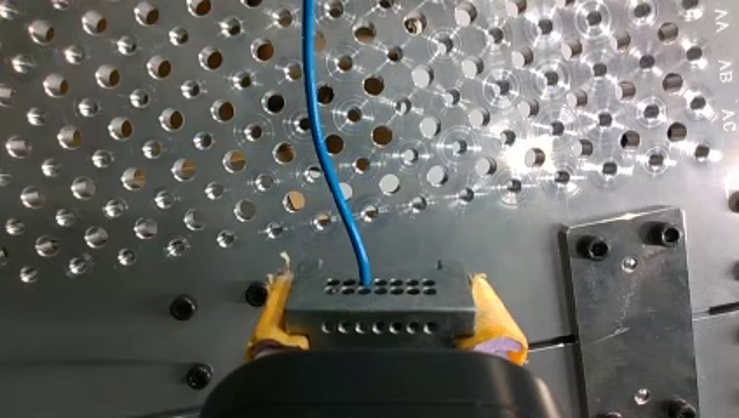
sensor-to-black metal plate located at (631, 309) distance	8.7 in.
